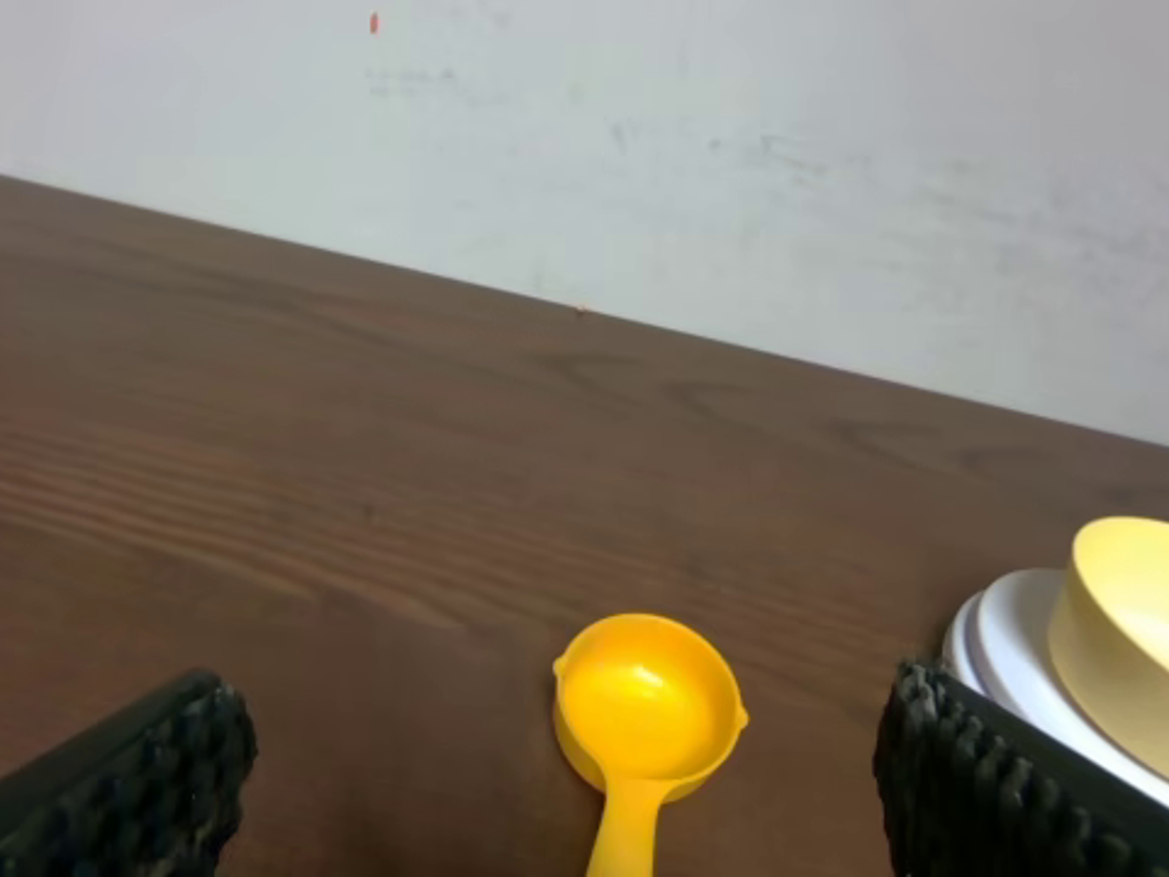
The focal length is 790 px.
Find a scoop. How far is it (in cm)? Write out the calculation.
Pixel: (649, 710)
Edges: (570, 759), (746, 720)
Apparent span = √((746 - 570)² + (759 - 720)²) = 180 px
Real span ≈ 6.2 cm
Depth = focal length · real span / apparent span = 790 · 6.2 / 180 = 27.2 cm
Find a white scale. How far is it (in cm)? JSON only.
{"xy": [994, 641], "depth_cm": 32.6}
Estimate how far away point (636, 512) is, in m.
0.410
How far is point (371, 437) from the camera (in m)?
0.418
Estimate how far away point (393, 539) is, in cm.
35.6
